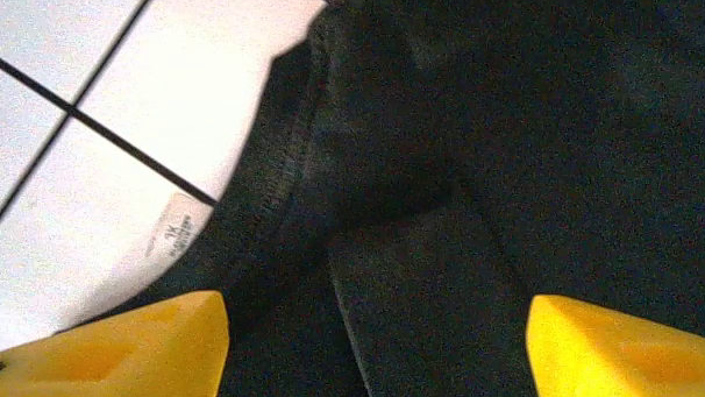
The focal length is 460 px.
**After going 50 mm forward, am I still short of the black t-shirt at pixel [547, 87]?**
yes

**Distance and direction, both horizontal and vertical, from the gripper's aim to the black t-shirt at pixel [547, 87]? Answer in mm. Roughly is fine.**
Slide 69 mm to the right and 13 mm up.

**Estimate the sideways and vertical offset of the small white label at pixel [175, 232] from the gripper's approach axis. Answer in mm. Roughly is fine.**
Aligning the claw with the small white label at pixel [175, 232] in the end effector's frame takes 83 mm to the left and 43 mm down.

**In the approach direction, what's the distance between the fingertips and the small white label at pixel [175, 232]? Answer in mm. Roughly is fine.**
Close to 86 mm.

